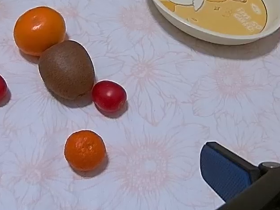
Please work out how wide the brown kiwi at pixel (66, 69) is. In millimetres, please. Approximately 52 millimetres
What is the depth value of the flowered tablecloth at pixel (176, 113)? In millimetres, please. Approximately 332 millimetres
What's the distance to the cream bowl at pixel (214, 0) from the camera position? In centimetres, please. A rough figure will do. Approximately 44 centimetres
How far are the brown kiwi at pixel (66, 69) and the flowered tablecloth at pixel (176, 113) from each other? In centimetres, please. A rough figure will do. Approximately 12 centimetres
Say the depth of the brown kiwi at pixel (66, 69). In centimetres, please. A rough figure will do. Approximately 32 centimetres
